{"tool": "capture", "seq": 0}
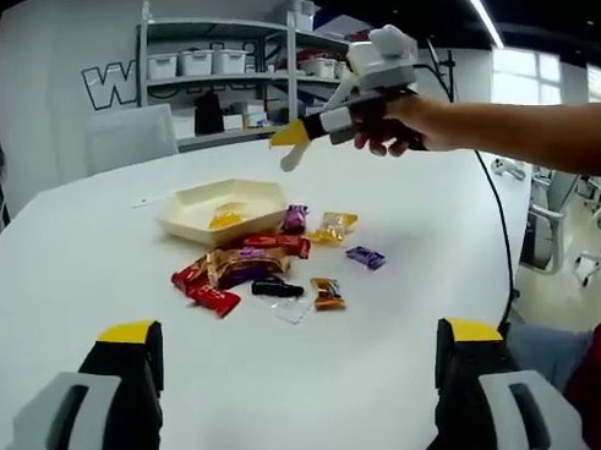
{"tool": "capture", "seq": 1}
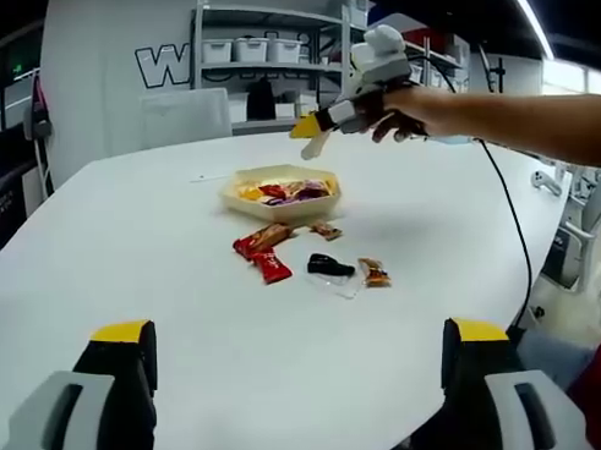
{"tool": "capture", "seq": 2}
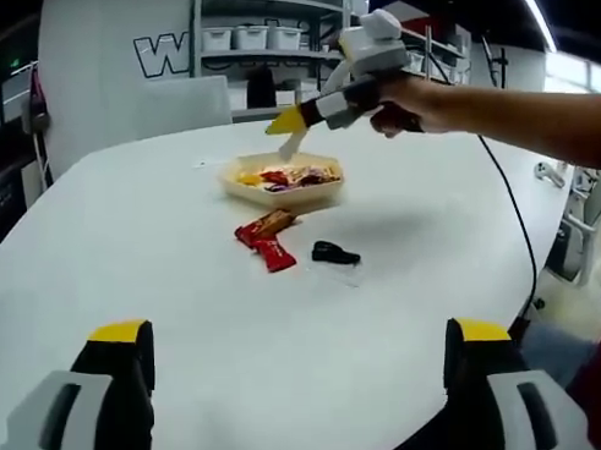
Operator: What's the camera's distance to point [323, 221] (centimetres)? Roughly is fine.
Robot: 34 centimeters
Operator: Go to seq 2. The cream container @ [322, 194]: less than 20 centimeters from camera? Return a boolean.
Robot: False
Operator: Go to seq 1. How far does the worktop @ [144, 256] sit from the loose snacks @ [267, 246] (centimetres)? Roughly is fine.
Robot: 16 centimeters
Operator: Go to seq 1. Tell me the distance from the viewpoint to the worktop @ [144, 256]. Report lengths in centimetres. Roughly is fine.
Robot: 29 centimeters
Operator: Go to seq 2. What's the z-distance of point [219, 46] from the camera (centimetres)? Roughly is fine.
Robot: 173 centimeters
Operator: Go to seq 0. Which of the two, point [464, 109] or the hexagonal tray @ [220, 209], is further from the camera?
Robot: The hexagonal tray @ [220, 209]
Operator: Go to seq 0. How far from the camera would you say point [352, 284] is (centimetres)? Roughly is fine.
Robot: 26 centimeters
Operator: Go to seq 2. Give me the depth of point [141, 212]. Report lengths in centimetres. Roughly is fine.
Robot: 36 centimeters
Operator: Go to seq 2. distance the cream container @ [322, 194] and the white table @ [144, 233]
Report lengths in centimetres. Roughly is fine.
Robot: 26 centimeters
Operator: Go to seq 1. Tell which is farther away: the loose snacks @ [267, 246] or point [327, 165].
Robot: Point [327, 165]
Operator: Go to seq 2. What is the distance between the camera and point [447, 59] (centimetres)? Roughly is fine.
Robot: 322 centimeters
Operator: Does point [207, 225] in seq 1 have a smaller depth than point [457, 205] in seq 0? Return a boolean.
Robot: True
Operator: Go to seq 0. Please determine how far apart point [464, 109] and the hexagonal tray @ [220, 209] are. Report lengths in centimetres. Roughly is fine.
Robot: 36 centimeters
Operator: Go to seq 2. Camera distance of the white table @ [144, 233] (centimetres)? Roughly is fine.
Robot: 31 centimeters
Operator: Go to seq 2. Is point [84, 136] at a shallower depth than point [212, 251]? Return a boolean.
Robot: False
